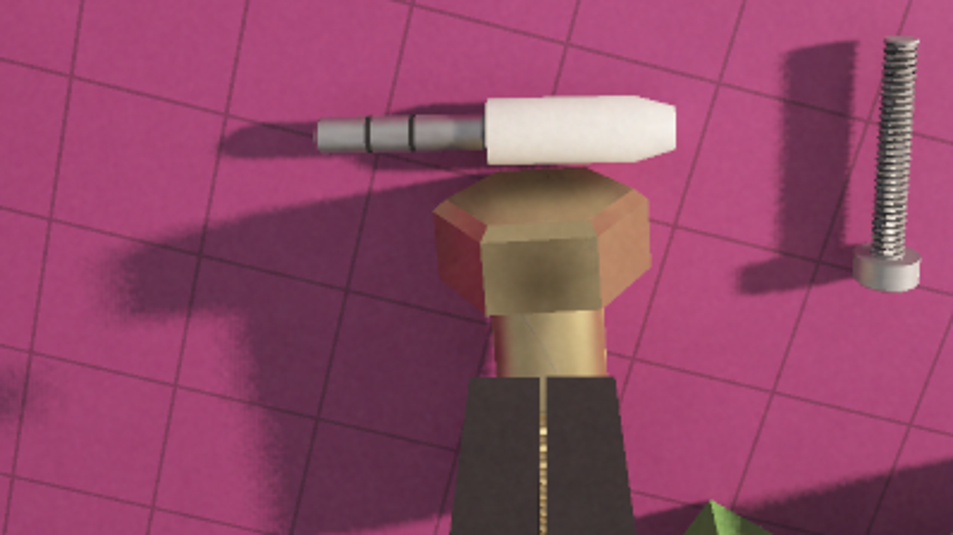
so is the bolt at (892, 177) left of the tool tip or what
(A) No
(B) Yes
A
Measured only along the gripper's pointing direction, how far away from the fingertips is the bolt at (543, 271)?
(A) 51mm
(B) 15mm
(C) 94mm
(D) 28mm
B
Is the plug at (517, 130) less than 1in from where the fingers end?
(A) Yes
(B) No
B
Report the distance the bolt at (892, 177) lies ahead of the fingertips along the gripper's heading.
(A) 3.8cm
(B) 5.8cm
A
